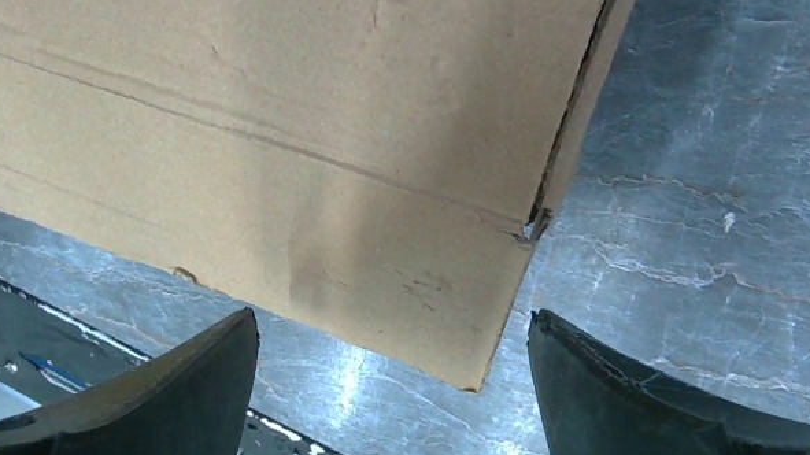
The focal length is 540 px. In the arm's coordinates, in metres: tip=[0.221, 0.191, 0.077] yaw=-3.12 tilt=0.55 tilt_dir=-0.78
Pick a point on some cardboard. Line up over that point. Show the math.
Cardboard: at (329, 125)
Spot straight below the gripper: (392, 322)
Offset right in the picture ≈ -0.014 m
Offset up in the picture ≈ 0.055 m
Picture right, in the arm's axes = (cos(yaw), sin(yaw)) = (cos(-3.12), sin(-3.12)) = (-1.000, -0.022)
Picture up, in the arm's axes = (-sin(yaw), cos(yaw)) = (0.022, -1.000)
Move = offset right · picture right + offset up · picture up = -0.014 · (-1.000, -0.022) + 0.055 · (0.022, -1.000) = (0.015, -0.055) m
New position = tip + move = (0.221, 0.191) + (0.015, -0.055) = (0.236, 0.136) m
Distance to move = √(0.015² + (-0.055)²) = 0.057 m
Lined up before moving (within 0.02 m)? 0.057 ≥ 0.02, so no
